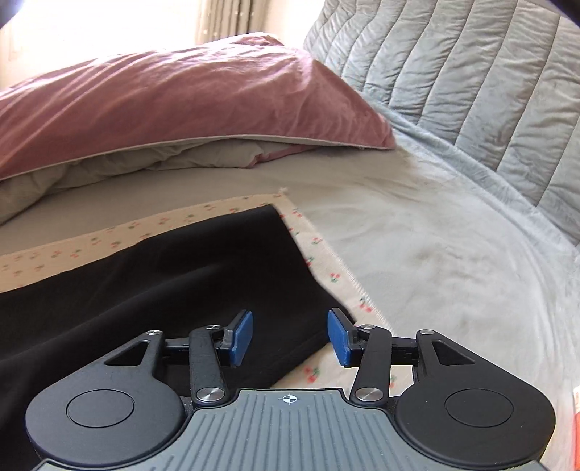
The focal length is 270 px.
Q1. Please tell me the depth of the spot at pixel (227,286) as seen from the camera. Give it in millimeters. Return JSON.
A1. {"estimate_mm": 228}

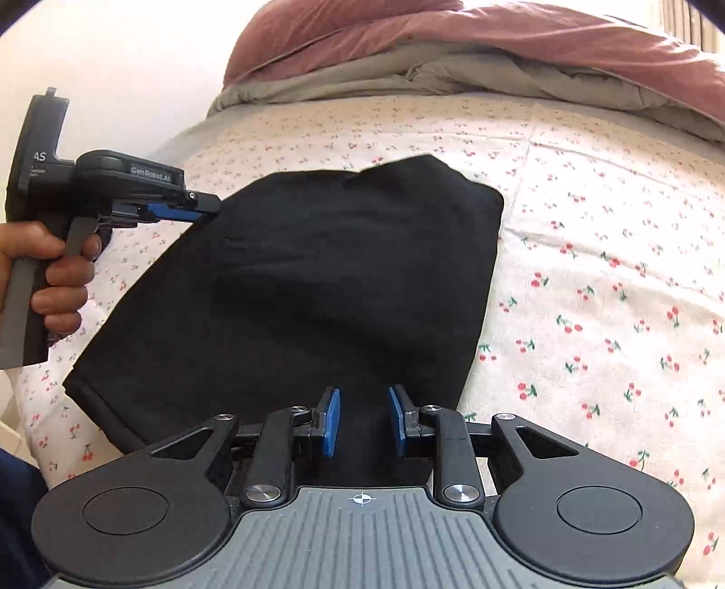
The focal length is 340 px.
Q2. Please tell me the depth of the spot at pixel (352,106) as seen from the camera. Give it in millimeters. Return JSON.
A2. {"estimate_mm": 519}

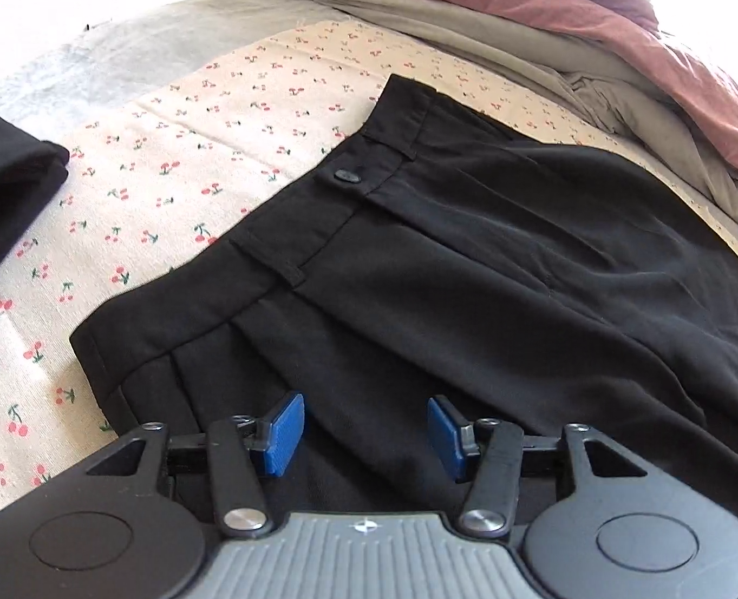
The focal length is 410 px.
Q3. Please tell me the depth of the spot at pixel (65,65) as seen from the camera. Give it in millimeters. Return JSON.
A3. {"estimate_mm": 319}

